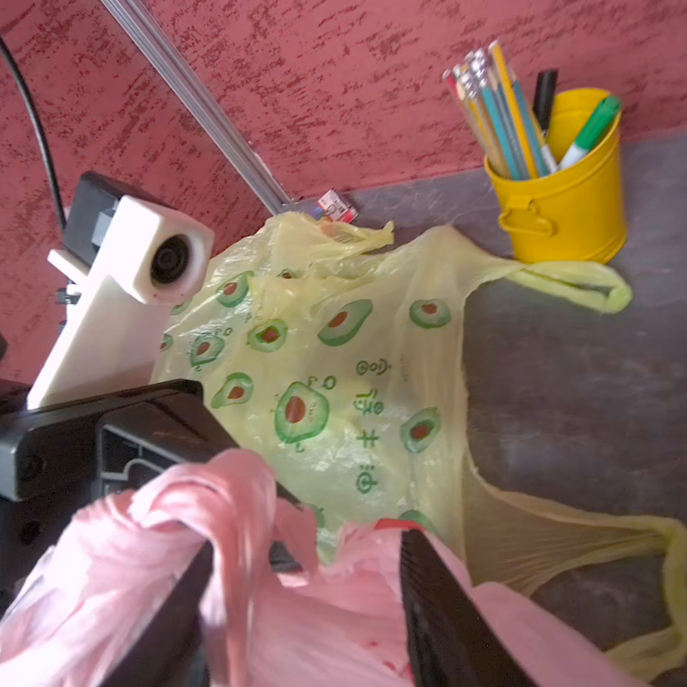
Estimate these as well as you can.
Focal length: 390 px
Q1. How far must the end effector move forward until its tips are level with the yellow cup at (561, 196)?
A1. Approx. 25.0 cm.

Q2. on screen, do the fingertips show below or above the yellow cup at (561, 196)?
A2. Below.

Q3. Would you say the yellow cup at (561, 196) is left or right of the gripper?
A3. Right.

